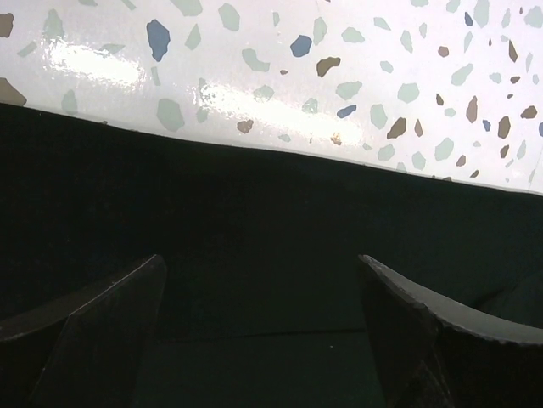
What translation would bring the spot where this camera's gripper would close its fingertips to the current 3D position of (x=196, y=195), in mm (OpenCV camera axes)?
(-43, -32, 64)

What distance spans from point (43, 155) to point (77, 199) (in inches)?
1.14

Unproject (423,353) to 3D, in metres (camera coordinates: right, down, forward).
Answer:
(0.037, 0.037, 0.082)

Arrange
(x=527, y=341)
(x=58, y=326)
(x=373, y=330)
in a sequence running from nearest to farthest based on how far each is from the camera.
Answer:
(x=527, y=341) < (x=58, y=326) < (x=373, y=330)

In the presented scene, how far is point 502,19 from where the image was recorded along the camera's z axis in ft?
0.85

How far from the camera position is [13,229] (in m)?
0.18

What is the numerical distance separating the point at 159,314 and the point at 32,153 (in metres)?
0.12

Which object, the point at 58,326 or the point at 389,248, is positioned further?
the point at 389,248

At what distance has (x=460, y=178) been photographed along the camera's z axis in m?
0.28

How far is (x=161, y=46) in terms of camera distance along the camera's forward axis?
190 millimetres

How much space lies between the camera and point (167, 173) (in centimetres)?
20.4

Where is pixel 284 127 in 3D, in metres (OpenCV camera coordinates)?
(0.005, -0.053, 0.223)

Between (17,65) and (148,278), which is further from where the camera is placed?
(17,65)

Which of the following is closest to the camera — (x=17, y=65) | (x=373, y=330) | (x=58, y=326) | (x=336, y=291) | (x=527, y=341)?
(x=527, y=341)

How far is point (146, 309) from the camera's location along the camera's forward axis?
0.12m

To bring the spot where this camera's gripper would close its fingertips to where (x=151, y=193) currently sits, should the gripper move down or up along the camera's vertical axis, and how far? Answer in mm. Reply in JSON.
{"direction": "up", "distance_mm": 33}

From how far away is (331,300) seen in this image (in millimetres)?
260

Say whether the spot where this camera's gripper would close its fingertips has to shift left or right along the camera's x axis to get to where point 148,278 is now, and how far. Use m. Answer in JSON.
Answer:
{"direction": "left", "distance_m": 0.041}

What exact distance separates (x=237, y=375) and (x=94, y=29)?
24.4 cm

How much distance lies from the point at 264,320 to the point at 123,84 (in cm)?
18.3

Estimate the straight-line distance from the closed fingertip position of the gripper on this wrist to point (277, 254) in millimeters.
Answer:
90

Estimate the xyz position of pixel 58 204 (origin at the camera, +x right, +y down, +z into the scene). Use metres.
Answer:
(-0.126, -0.001, 0.189)

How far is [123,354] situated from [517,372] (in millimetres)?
105

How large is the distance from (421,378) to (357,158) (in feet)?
0.59

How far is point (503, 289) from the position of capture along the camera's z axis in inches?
12.56

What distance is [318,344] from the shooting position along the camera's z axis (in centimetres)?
26.5

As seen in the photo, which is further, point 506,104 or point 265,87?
point 506,104
